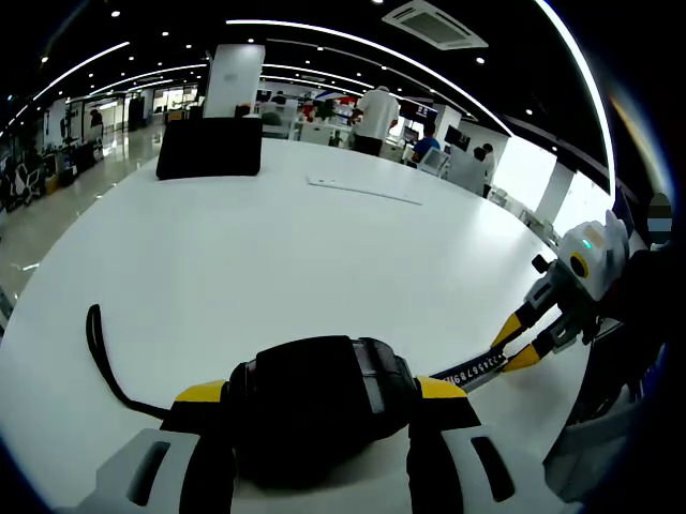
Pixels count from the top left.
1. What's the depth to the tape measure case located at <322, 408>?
~6.3 cm
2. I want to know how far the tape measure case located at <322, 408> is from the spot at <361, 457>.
~9.2 cm
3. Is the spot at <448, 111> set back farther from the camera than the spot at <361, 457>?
Yes
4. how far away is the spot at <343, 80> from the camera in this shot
~444.0 cm
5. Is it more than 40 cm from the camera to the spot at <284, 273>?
No
